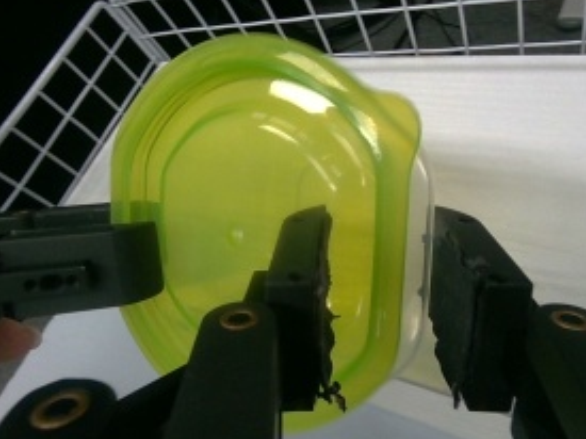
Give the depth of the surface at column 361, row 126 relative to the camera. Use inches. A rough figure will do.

5 inches.

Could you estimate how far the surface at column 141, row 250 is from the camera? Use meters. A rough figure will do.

0.12 meters.

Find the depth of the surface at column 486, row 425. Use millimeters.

293 millimeters.

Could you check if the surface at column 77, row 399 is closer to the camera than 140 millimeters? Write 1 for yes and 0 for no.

1

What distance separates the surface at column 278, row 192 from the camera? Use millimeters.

145 millimeters.

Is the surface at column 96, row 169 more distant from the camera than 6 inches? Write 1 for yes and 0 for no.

1

